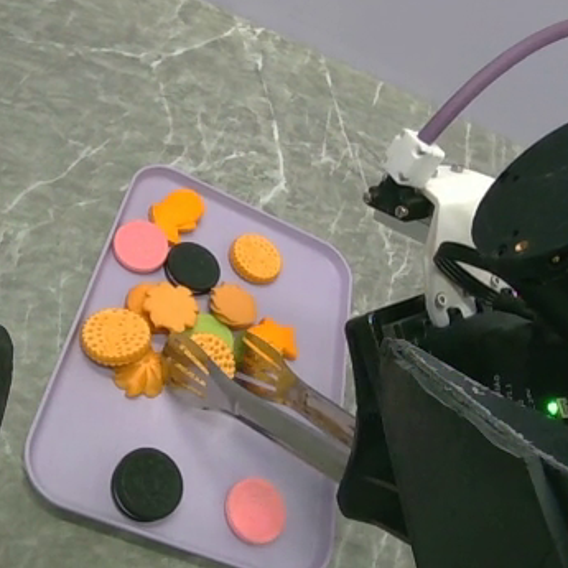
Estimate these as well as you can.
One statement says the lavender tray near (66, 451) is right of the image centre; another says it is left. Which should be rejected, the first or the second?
the first
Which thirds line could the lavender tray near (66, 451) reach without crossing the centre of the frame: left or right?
left
